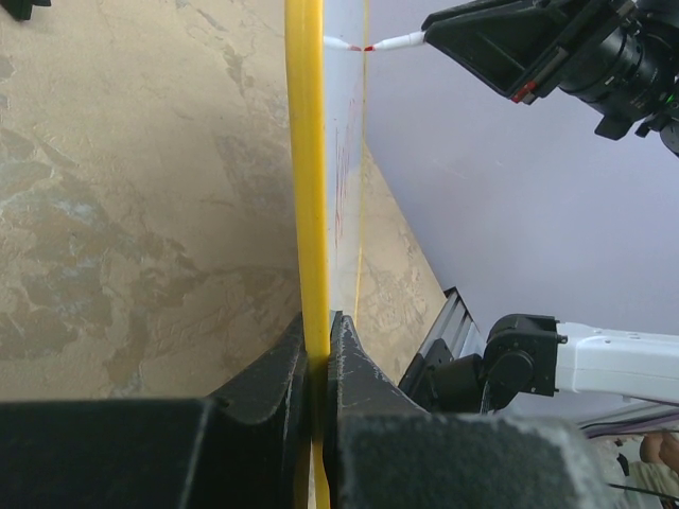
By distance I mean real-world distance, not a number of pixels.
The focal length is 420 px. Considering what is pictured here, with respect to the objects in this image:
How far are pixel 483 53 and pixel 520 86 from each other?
0.129 feet

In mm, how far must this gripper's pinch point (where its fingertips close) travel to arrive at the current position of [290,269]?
226

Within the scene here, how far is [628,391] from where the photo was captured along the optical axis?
1.220ft

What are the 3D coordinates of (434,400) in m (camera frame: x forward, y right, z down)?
(0.449, 0.096, 0.155)

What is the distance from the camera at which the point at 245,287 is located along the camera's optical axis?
0.312 metres

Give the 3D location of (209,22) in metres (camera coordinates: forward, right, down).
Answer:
(0.442, -0.148, -0.254)

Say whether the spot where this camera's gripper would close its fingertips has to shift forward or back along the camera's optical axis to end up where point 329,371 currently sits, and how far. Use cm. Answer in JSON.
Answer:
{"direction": "back", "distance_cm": 4.6}

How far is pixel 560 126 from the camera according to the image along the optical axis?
62.2 centimetres

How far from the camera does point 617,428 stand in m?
0.640

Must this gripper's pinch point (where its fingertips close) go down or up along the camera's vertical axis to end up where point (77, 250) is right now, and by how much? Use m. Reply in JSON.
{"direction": "up", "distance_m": 0.028}

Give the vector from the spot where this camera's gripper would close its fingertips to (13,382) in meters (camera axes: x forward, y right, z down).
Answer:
(0.024, -0.132, 0.028)

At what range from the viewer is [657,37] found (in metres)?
0.321

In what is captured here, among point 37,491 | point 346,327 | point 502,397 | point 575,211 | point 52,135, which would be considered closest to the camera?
point 37,491

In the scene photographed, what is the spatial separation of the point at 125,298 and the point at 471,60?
0.294m

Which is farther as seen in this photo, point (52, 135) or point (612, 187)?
point (612, 187)

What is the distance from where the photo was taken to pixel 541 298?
699mm

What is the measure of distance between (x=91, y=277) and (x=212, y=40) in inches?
12.58

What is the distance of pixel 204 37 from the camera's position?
419 millimetres

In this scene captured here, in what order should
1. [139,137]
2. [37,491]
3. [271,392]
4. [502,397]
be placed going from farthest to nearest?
[502,397] > [139,137] > [271,392] > [37,491]

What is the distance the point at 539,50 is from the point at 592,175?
403 millimetres

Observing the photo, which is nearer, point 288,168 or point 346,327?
point 346,327

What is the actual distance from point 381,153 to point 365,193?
15.8 cm

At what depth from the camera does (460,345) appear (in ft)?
2.106

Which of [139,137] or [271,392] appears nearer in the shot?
[271,392]

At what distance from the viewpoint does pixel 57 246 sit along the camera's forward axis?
0.691ft

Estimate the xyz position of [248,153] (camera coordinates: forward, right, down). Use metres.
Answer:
(0.394, -0.093, -0.100)

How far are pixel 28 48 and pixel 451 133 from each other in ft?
1.889
